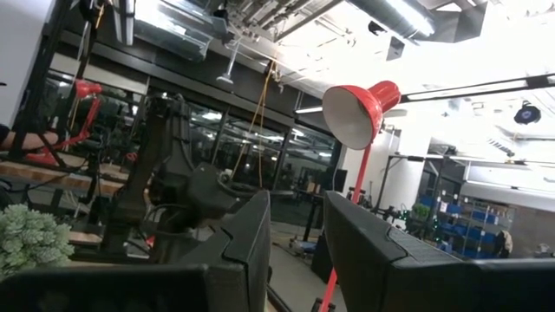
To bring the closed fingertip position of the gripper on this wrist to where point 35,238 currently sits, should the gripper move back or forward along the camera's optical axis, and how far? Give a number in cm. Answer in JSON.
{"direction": "forward", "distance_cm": 30.9}

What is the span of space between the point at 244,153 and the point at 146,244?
4.21 m

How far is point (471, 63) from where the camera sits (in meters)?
3.10

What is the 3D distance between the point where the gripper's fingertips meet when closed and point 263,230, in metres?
0.04

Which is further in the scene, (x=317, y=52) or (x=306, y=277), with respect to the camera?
(x=317, y=52)

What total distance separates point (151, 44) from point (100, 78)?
3.100ft

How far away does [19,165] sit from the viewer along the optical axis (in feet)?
4.63

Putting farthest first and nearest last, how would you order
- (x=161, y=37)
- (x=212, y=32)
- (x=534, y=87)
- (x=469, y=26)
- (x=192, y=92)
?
(x=192, y=92), (x=161, y=37), (x=212, y=32), (x=534, y=87), (x=469, y=26)

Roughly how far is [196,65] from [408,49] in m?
3.29

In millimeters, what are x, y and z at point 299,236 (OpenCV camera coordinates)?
(420, 1487, 5119)

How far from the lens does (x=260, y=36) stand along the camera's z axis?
3.89 m

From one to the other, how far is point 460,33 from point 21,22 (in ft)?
13.85

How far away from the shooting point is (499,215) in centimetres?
456.8

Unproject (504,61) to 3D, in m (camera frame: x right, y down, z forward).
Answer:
(2.368, -0.955, 2.912)

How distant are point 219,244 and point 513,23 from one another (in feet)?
11.13

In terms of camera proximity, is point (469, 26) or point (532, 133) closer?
point (469, 26)

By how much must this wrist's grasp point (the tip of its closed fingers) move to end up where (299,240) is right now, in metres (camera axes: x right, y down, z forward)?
(0.378, 1.432, 4.633)

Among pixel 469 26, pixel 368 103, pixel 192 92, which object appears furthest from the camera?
pixel 192 92

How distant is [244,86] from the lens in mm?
5016

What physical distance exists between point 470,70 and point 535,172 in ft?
8.28

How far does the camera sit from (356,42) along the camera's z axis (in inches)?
138.16

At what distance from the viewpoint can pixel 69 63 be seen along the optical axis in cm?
379.4

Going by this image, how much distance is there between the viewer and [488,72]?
3.15 meters

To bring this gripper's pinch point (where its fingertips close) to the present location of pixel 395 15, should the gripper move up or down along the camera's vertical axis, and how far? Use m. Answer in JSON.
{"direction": "up", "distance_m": 1.166}

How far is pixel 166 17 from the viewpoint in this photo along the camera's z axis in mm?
3807

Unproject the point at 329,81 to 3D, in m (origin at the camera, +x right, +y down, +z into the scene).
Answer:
(0.858, -1.173, 4.610)

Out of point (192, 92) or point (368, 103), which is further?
point (192, 92)
